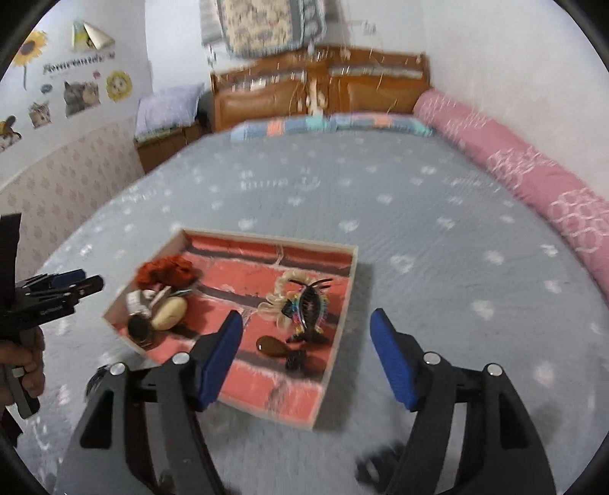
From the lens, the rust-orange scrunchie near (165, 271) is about 301 mm away.
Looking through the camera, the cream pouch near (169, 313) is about 245 mm away.
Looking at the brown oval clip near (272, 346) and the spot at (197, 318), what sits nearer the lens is the brown oval clip near (272, 346).
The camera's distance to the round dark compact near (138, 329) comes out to 236 mm.
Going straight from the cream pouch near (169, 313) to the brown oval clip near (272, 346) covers 133 mm.
